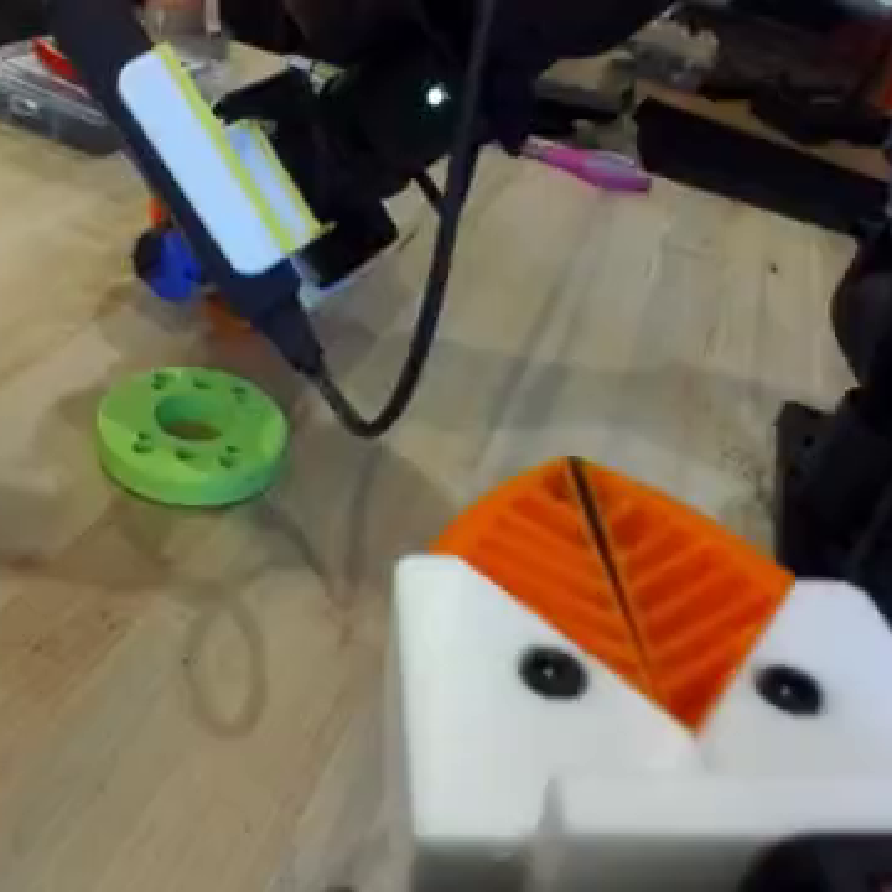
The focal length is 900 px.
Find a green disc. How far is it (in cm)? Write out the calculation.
Location: (192, 429)
Edges: (97, 437), (286, 437)
Size in the image = 286 - 97 = 189 px
Real size ≈ 8.6 cm
Depth = focal length · real size / size in the image = 900 · 8.6 / 189 = 41.0 cm
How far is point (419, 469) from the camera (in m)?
0.461
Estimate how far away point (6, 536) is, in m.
0.373
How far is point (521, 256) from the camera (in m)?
0.696
